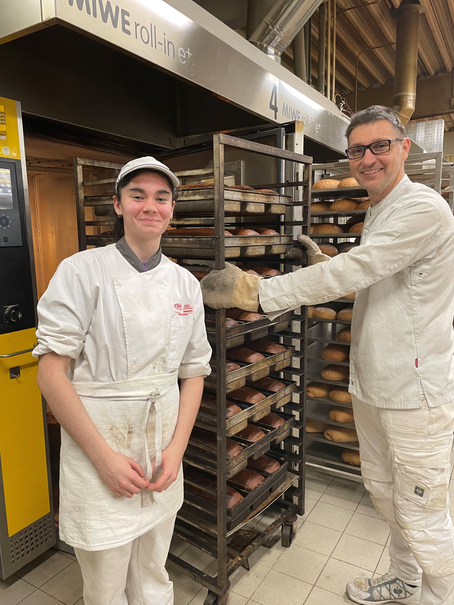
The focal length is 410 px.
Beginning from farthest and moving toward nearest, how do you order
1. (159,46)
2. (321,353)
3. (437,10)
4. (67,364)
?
(437,10), (321,353), (159,46), (67,364)

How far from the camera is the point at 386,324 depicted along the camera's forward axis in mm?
1628

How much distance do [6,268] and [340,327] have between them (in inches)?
99.7

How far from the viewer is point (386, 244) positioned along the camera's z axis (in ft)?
4.99

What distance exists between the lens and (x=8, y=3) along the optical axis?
1199mm

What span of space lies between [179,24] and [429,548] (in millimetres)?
2137

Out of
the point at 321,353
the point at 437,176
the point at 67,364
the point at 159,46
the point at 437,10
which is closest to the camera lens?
the point at 67,364

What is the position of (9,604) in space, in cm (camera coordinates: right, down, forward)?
(-94, 130, 179)

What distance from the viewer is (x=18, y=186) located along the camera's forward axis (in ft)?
5.84

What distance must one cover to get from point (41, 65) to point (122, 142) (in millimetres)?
608

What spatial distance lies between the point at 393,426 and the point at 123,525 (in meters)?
1.04

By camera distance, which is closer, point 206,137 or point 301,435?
point 301,435

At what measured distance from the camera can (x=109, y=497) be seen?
46.9 inches

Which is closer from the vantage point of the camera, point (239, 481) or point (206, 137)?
point (239, 481)

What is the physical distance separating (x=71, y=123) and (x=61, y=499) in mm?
1755

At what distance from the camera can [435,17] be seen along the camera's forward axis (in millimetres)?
3934

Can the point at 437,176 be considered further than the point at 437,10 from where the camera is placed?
No

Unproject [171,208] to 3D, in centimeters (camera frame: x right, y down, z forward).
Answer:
(-17, -29, 127)

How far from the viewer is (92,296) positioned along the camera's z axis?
45.1 inches

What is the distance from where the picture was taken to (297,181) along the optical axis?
2.05 meters

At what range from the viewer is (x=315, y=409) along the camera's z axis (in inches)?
118

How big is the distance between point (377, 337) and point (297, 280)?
39 centimetres

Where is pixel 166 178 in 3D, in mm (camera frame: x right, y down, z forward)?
(-183, -373, 1245)
